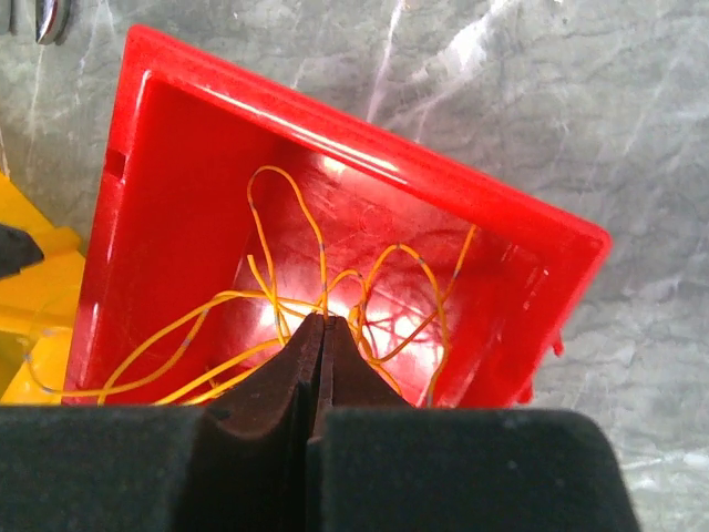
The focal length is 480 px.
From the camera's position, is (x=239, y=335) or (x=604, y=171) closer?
(x=604, y=171)

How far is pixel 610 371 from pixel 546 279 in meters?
0.097

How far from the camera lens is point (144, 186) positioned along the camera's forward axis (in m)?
0.132

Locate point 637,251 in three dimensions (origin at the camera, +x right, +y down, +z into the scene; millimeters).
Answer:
(95, -5, 163)

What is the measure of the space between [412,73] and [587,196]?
7.4 cm

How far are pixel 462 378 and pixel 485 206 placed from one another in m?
0.104

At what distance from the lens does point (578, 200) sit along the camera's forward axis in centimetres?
16.5

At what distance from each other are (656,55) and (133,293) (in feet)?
0.585

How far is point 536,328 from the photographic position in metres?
0.108

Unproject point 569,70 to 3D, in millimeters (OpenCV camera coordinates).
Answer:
(69, -63, 155)

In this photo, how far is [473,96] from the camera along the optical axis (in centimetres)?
16.6

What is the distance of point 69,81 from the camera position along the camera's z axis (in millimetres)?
218

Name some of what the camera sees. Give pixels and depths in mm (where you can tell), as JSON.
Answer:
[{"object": "orange-yellow cables", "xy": [324, 266]}, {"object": "red bin", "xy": [176, 166], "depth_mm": 139}]

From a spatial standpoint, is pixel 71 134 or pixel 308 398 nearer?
pixel 308 398

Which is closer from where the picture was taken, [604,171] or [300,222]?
[604,171]

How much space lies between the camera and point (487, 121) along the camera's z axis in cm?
16.7

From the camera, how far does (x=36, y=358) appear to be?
0.207 metres

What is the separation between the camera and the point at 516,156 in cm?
16.7
